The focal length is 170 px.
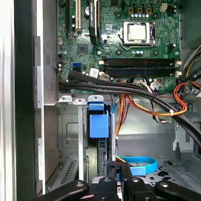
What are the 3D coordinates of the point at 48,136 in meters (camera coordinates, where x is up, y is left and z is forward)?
(-0.059, 0.084, 0.272)

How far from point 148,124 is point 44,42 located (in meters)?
0.248

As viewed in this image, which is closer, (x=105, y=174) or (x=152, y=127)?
(x=105, y=174)

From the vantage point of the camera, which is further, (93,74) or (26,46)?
(93,74)

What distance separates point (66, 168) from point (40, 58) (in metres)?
0.194

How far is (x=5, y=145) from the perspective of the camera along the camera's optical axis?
345 mm

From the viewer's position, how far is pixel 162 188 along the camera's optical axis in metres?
0.100

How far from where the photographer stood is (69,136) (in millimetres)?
340

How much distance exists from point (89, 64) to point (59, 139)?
0.532 ft

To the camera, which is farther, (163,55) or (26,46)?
(163,55)

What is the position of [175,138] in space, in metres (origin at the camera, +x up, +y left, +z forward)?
(-0.068, -0.133, 0.284)

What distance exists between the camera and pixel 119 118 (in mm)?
274

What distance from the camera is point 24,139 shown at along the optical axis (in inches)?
6.68

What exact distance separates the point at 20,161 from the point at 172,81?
29.5 cm

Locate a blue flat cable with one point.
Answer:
[140,160]

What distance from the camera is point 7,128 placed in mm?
344

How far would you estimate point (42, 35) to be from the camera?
180 mm

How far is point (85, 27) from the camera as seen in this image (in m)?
0.328
